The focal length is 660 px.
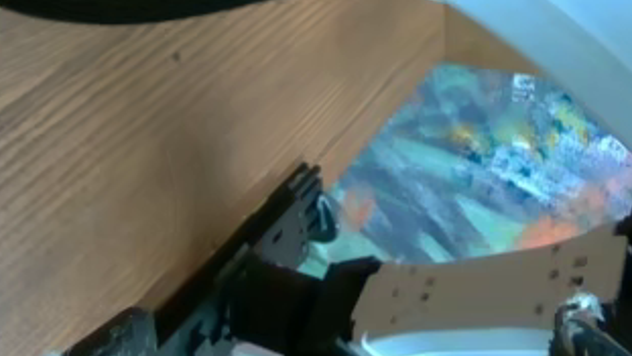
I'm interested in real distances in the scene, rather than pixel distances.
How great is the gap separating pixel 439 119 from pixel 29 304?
2.512ft

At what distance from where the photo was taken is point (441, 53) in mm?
945

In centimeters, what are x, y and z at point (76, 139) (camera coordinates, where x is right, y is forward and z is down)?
(-14.0, 39.8, -2.4)

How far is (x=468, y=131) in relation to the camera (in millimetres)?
1036

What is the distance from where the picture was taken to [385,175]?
3.863 feet

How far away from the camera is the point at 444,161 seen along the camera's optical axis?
43.08 inches

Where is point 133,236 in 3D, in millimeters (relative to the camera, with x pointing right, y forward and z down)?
(-122, 460, 38)

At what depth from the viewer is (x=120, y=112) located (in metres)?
0.423

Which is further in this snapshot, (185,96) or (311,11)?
(311,11)

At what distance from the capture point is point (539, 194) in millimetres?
1036

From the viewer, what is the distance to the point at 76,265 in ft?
1.383

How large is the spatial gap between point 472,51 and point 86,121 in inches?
26.21

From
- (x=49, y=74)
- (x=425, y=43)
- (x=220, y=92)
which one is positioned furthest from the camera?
(x=425, y=43)

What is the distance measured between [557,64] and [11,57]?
11.08 inches

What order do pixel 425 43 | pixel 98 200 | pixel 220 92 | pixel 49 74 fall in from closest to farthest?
pixel 49 74, pixel 98 200, pixel 220 92, pixel 425 43

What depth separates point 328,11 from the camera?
0.625m

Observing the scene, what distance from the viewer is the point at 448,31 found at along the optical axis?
936mm

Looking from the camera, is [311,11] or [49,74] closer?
[49,74]

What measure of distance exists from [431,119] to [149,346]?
39.07 inches

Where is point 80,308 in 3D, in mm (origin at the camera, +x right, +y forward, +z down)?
(-147, 434, 80)

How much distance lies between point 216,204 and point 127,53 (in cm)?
16.0

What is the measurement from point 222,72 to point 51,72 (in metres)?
0.155

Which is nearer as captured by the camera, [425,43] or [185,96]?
[185,96]
